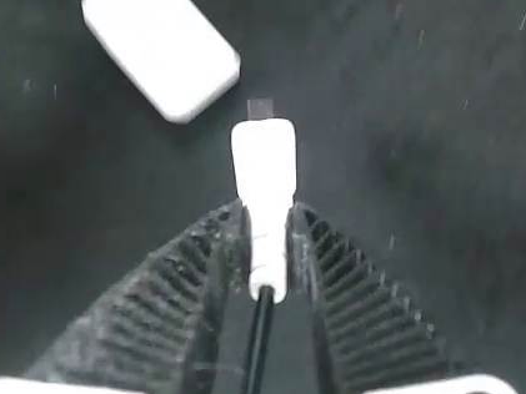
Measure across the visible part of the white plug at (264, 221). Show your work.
Actual span ≈ 3.7 cm
Edge pixels: (264, 120), (264, 286)
Span in the image = 286 - 120 = 166 px
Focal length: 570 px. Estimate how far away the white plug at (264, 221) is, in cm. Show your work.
Depth = focal length · actual span / span in the image = 570 · 3.7 / 166 = 12.7 cm
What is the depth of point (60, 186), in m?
0.209
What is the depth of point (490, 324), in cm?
21.6
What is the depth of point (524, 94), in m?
0.207
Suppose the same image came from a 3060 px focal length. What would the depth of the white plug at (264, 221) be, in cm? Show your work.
Depth = focal length · actual span / span in the image = 3060 · 3.7 / 166 = 68.2 cm
